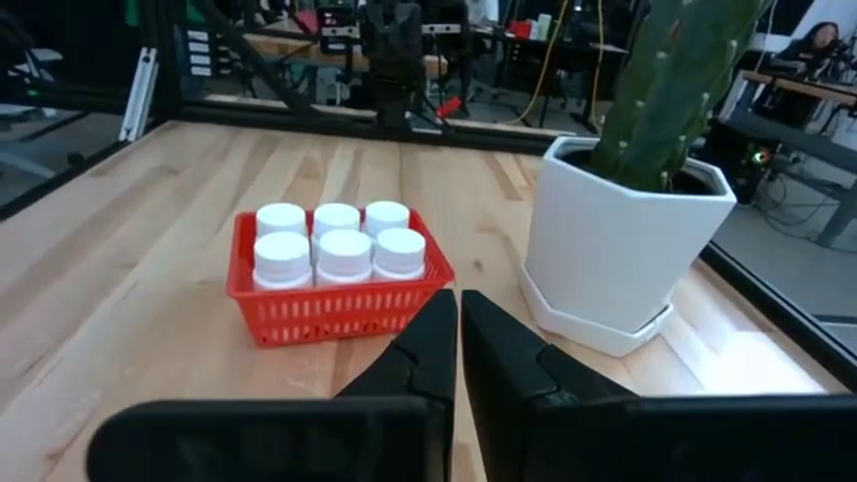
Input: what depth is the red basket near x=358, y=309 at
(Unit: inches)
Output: The distance from the camera to the red basket near x=358, y=309 is 12.1 in.
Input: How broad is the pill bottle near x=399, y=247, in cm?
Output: The real width of the pill bottle near x=399, y=247 is roughly 3.4 cm.
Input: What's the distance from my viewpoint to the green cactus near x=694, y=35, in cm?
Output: The z-distance from the camera to the green cactus near x=694, y=35 is 26.3 cm.
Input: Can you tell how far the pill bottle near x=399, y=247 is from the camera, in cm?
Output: The z-distance from the camera to the pill bottle near x=399, y=247 is 31.1 cm.
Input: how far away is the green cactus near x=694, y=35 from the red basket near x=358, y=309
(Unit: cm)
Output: The straight-line distance between the red basket near x=358, y=309 and the green cactus near x=694, y=35 is 27.7 cm.
